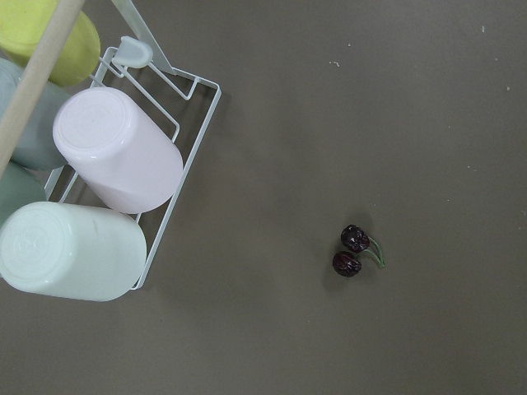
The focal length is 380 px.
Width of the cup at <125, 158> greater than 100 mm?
No.
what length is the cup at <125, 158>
9.8 cm or so.
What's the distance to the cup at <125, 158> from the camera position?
25.1 cm or so.
